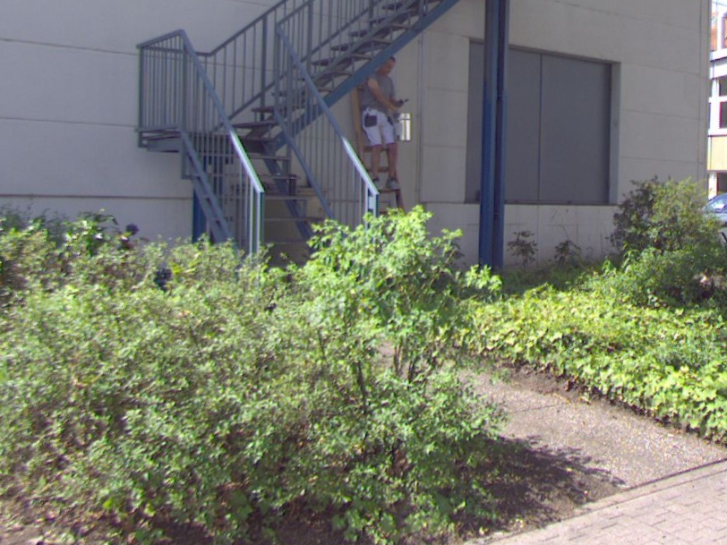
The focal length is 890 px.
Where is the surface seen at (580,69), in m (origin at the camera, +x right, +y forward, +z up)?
(3.43, 13.57, 3.09)

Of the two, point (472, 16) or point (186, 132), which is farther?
point (472, 16)

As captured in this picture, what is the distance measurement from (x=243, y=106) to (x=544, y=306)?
499 cm

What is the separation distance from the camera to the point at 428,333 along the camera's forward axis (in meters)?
7.24

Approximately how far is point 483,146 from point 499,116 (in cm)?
44

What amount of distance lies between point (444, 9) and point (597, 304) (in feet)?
15.7

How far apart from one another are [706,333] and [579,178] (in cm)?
746

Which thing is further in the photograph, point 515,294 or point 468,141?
point 468,141

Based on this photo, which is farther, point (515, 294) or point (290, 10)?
point (290, 10)

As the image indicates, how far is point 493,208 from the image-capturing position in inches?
460

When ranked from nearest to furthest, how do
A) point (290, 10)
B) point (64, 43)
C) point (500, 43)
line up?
point (64, 43) → point (290, 10) → point (500, 43)

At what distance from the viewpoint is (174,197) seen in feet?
34.2

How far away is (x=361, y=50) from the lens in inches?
432

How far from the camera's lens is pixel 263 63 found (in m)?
10.4

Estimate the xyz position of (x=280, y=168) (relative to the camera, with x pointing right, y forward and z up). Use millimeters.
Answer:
(-806, 9146, 1013)

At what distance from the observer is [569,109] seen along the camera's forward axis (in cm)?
1351

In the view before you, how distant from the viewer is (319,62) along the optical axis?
35.0 ft

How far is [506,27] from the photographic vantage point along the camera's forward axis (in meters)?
11.5

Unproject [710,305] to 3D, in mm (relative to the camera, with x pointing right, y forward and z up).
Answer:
(2866, 7068, -275)

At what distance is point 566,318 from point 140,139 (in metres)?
5.45

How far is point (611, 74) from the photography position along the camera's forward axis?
13919mm

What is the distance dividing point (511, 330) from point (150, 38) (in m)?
5.36

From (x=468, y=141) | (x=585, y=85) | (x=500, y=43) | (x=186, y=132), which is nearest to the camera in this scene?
(x=186, y=132)
